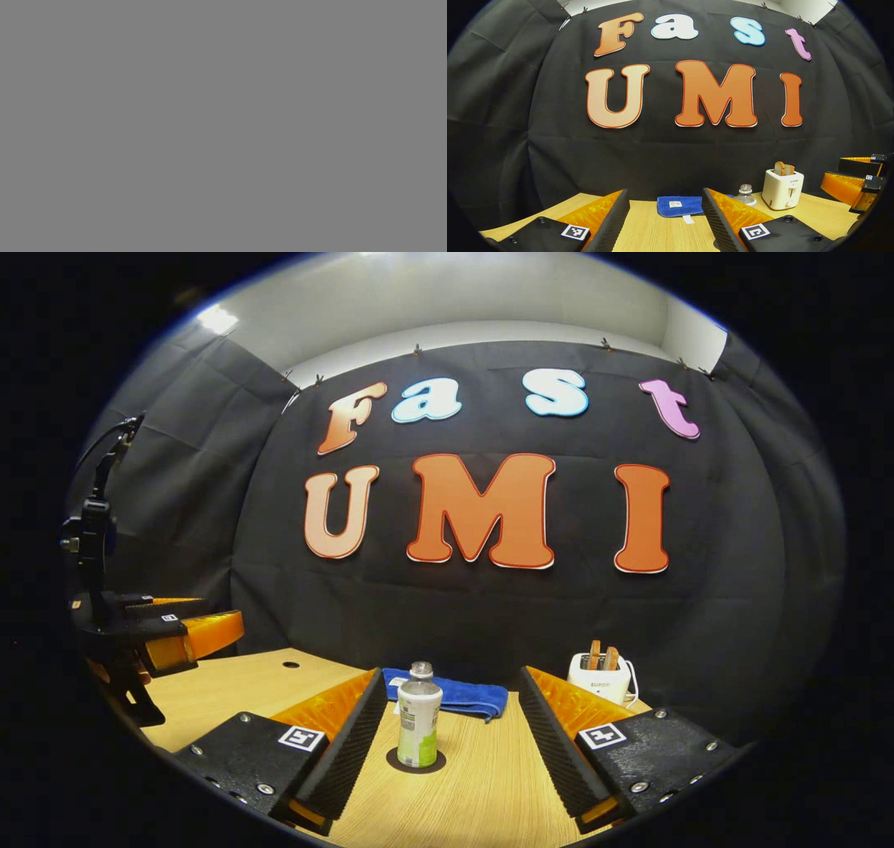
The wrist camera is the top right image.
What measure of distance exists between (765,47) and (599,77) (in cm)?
86.0

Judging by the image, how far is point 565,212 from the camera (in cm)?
40.8

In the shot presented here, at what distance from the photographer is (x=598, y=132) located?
2.064 ft

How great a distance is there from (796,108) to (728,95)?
0.360 metres

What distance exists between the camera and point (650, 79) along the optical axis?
24.56 inches

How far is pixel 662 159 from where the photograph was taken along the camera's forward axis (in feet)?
2.030

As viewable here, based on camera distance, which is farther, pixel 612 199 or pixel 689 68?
pixel 689 68

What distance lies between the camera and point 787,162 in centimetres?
54.8

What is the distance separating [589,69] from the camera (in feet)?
2.129

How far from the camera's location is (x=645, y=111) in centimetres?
62.2

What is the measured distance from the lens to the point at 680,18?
0.654 metres

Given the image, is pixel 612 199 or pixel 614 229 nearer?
pixel 614 229

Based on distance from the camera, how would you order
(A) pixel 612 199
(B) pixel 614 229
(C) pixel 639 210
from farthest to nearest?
(C) pixel 639 210 → (A) pixel 612 199 → (B) pixel 614 229

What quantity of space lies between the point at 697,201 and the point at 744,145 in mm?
322

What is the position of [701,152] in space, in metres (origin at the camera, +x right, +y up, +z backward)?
(0.122, -0.121, -0.604)

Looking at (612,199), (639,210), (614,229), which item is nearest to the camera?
(614,229)

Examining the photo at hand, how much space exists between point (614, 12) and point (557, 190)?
1233 mm

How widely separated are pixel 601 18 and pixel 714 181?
1.204 metres

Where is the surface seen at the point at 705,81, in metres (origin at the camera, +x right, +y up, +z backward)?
(0.140, 0.205, -0.597)

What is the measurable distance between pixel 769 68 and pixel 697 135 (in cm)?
51.4

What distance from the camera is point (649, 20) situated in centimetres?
66.1

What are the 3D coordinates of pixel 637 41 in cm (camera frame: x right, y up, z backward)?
(-15.6, 46.8, -64.7)
